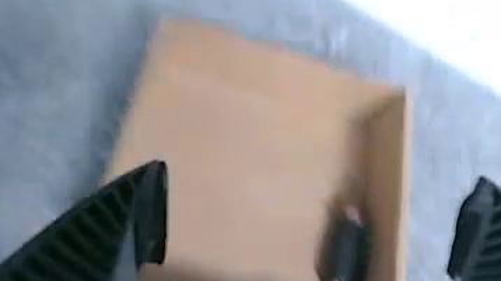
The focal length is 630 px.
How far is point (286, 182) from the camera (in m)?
0.38
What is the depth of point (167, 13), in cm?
42.5
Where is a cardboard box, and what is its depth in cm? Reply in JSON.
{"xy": [267, 136], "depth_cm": 39.6}
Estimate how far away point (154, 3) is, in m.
0.43
